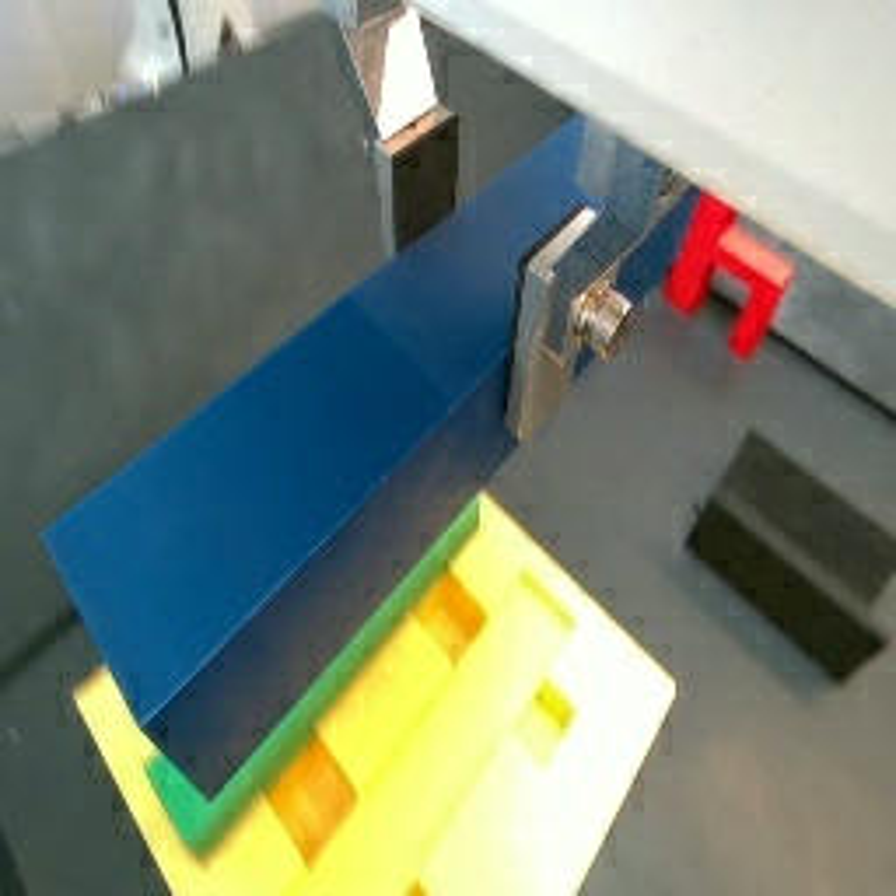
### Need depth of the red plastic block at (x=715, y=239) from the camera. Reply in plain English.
The red plastic block at (x=715, y=239) has a depth from the camera of 49.8 cm.

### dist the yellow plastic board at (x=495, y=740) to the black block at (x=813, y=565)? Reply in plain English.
The vector from the yellow plastic board at (x=495, y=740) to the black block at (x=813, y=565) has a length of 28.1 cm.

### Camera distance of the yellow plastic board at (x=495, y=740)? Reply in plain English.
The depth of the yellow plastic board at (x=495, y=740) is 29.3 cm.

